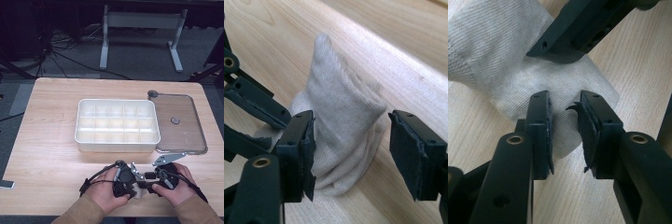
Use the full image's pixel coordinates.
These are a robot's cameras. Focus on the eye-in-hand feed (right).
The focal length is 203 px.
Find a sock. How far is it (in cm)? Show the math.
Location: (506, 70)
Endpoints: (460, 11), (577, 128)
Size in pixels = √((577 - 460)² + (128 - 11)²) = 165 px
Physical size ≈ 7.1 cm
Depth = focal length · physical size / size in pixels = 203 · 7.1 / 165 = 8.7 cm
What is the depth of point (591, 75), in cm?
11.2
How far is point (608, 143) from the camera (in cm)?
7.5
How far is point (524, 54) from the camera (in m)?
0.085
